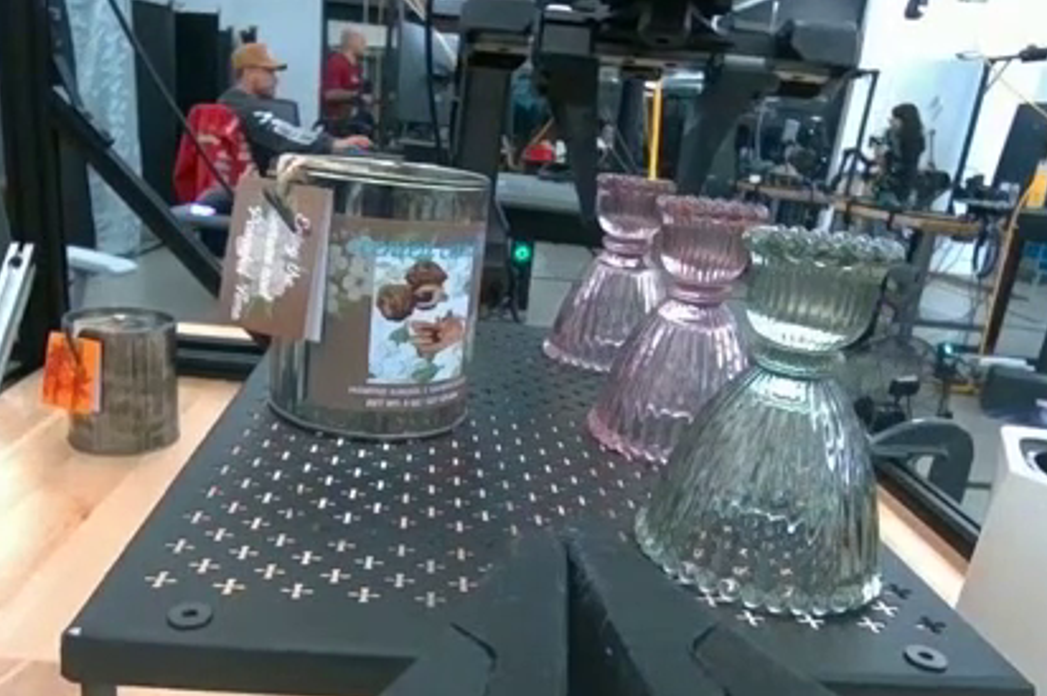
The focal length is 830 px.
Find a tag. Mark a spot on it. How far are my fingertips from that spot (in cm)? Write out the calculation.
Where the fingertips would meet: at (563, 556), depth ≈ 10.9 cm
Tag: at (69, 361), depth ≈ 54.9 cm
Ahead = object depth - fingertip depth = 54.9 - 10.9 = 44.0 cm
Right of the fingertips ≈ -28.7 cm
Down from the fingertips ≈ -5.5 cm
Straight-line distance = √(ahead² + right² + down²) = √(44.0² + (-28.7)² + (-5.5)²) = 52.8 cm
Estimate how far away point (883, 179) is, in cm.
414.5
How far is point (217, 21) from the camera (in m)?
4.99
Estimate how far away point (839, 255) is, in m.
0.20
